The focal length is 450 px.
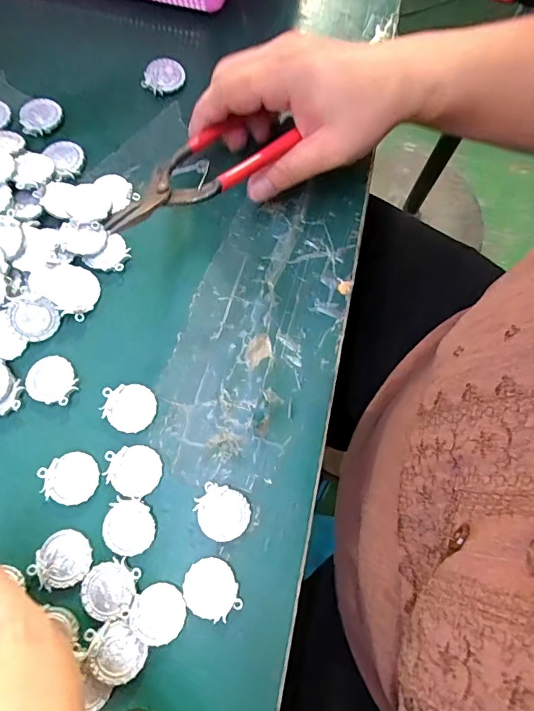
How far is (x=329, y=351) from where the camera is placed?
274 mm

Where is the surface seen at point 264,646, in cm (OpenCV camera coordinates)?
(-0.1, 15.0, 23.3)

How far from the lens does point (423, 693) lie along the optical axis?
0.179 metres

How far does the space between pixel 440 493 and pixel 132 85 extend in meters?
0.331

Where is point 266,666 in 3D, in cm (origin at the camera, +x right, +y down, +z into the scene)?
(0.0, 15.9, 23.1)

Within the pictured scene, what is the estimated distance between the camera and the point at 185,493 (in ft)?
0.826

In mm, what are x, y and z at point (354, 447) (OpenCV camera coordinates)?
(74, 77, 382)

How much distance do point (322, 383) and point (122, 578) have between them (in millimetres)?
151

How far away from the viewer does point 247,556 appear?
0.243 m

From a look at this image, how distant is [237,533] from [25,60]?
0.352 metres

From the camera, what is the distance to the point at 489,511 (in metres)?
0.180

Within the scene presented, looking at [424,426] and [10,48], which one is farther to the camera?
[10,48]

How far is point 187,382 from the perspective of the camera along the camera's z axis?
0.268 m

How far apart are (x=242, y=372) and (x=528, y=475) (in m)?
0.153

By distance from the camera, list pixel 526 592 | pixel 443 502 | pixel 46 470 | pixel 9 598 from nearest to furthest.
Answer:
pixel 526 592 < pixel 9 598 < pixel 443 502 < pixel 46 470

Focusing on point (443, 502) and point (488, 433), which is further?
point (443, 502)

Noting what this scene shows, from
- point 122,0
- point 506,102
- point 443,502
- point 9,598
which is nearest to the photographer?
point 9,598

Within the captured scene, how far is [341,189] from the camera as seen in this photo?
11.85 inches

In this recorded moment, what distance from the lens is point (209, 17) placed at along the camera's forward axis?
1.098 ft

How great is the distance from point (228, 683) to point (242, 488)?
0.311 ft

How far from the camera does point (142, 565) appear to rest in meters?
0.240

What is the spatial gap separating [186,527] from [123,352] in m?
0.108

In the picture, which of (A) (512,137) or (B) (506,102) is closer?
(B) (506,102)
